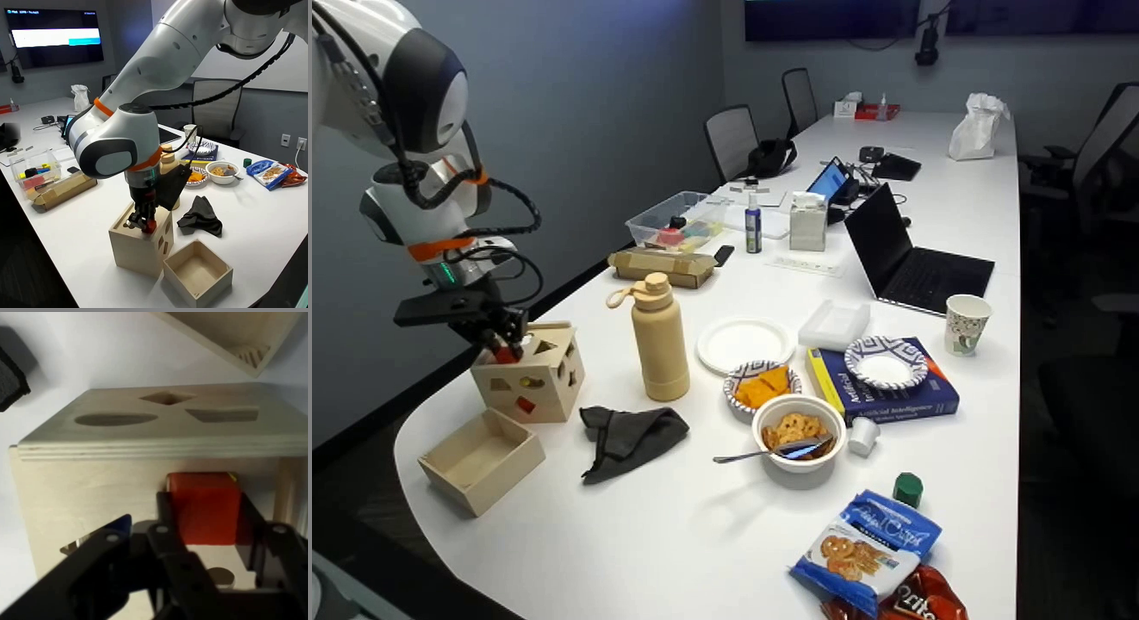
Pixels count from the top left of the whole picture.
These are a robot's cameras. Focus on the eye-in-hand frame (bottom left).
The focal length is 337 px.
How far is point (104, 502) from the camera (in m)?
0.18
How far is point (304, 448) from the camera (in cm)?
14.6
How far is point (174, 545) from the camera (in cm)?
11.8
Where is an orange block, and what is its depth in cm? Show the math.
Pixel: (205, 514)
Edges: (205, 472), (205, 545)
Size in the image = 545 - 472 = 73 px
Real size ≈ 3.5 cm
Distance from the camera = focal length × real size / size in the image = 337 × 3.5 / 73 = 16.2 cm
